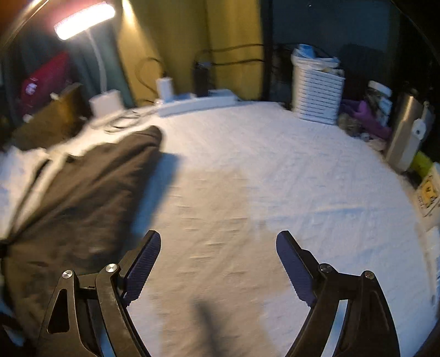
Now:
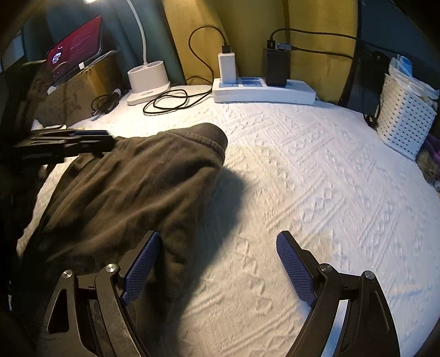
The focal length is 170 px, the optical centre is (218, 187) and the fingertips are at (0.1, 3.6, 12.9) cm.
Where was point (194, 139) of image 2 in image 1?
[142, 133]
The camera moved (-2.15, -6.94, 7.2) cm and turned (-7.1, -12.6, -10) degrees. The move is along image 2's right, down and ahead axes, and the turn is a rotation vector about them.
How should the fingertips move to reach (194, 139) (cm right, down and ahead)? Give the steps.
Match in image 1: (142, 133)
Lens distortion: too large to triangulate
Estimated depth ≈ 13.5 cm
Right of the camera ≈ -2.0 cm
Down from the camera ≈ -4.0 cm
From the fingertips = (right, down, depth) - fingertips = (-2.0, -4.0, 13.5) - (0.1, 3.6, 12.9) = (-2.1, -7.6, 0.6) cm
Would closing now pinch that exact spot? no
